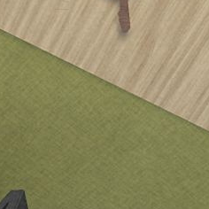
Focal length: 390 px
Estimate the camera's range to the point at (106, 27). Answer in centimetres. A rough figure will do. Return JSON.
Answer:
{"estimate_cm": 26}
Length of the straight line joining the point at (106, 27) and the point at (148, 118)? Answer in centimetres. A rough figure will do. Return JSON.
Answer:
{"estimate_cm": 8}
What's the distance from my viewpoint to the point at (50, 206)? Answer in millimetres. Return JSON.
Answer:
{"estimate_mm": 343}
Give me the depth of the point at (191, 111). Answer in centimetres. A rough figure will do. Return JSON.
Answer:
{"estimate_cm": 29}
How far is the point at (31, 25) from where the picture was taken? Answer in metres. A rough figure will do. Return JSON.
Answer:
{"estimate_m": 0.27}
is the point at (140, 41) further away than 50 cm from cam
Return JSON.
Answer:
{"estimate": false}
